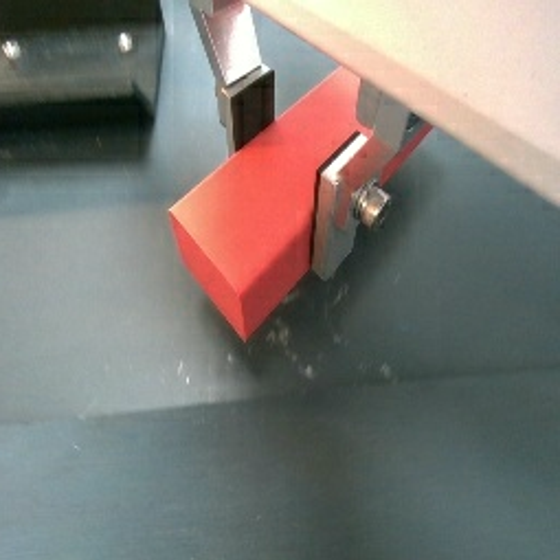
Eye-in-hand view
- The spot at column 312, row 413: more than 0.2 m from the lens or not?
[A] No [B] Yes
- [A] No
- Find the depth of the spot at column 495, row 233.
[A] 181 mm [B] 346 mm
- [A] 181 mm
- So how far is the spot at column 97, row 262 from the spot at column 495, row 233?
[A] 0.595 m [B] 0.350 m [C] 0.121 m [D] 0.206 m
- [D] 0.206 m
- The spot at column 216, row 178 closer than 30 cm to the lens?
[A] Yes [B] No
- [A] Yes
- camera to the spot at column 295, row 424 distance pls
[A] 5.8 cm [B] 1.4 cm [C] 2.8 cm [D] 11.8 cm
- [D] 11.8 cm
